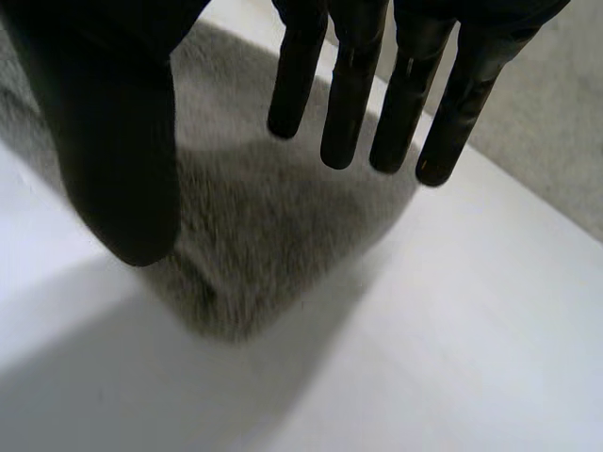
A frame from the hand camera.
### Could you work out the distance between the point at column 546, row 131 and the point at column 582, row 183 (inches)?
approx. 3.8 inches

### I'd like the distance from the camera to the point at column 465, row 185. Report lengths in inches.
approx. 19.5 inches

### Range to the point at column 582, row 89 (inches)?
approx. 20.7 inches

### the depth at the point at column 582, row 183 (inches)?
approx. 22.0 inches

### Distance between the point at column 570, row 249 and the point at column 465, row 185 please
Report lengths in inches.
approx. 6.8 inches

